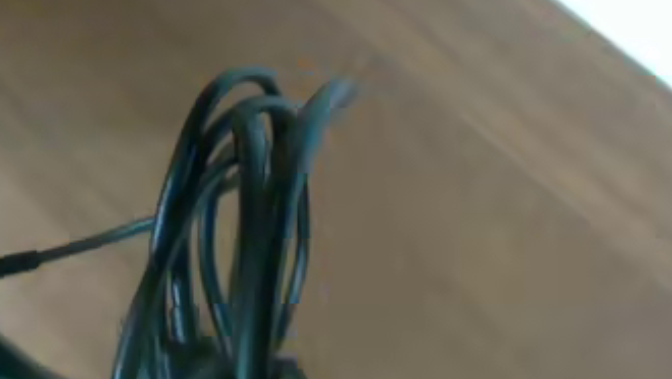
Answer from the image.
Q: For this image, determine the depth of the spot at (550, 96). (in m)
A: Approximately 0.558m.
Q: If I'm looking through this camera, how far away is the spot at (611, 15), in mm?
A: Approximately 564mm.
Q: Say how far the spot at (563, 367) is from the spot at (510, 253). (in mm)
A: Approximately 86mm.
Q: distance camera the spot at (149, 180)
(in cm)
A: Approximately 48.2cm.
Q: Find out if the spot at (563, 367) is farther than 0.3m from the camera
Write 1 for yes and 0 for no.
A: 1
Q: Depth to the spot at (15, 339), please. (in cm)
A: Approximately 43.5cm.
